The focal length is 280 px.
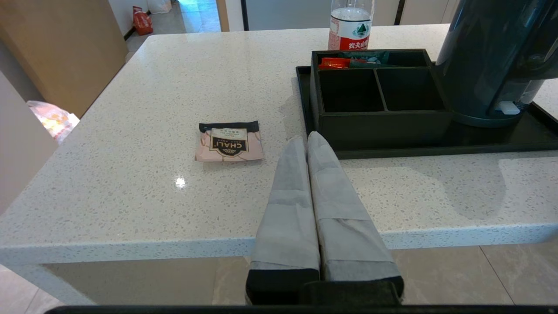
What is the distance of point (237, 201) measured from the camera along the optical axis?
331mm

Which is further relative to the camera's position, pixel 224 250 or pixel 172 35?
pixel 172 35

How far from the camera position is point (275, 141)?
0.41 metres

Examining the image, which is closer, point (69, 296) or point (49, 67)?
point (69, 296)

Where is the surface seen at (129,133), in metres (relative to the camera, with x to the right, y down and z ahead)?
(-0.230, -0.041, 0.432)

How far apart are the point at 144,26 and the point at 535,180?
12.744 feet

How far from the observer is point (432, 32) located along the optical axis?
689mm

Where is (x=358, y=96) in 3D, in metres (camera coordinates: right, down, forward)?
(0.114, -0.092, 0.407)

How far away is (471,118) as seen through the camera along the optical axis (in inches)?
15.87

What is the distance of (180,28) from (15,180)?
98.19 inches

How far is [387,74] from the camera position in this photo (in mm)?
388

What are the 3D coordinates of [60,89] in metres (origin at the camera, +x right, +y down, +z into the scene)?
(-1.437, -0.467, 1.843)

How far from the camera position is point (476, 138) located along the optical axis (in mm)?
392

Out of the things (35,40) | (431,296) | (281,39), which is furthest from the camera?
(35,40)

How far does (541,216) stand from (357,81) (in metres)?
0.26

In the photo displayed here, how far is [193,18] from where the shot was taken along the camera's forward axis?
11.285 feet

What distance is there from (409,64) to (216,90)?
323mm

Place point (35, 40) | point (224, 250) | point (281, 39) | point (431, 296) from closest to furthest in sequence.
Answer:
1. point (224, 250)
2. point (281, 39)
3. point (431, 296)
4. point (35, 40)

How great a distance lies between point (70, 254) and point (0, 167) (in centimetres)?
150.1

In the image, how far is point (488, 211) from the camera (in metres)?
0.31

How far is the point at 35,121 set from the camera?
60.81 inches

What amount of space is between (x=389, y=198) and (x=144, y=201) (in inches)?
11.34

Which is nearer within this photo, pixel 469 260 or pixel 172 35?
pixel 172 35
